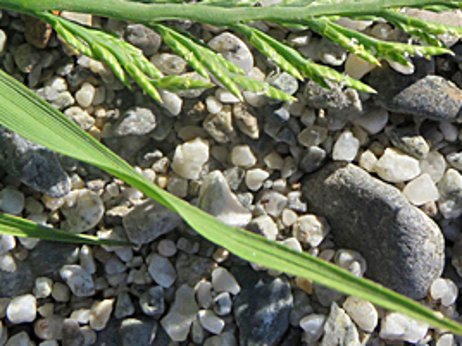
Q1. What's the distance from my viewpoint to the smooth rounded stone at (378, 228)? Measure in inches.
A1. 6.3

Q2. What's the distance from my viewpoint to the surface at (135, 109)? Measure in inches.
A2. 6.3

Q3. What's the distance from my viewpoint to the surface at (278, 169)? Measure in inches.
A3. 6.5

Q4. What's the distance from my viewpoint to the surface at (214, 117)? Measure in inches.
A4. 6.4

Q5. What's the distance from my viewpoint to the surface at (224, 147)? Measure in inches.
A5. 6.4

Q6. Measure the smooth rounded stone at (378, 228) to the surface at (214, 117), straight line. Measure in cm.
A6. 2.5

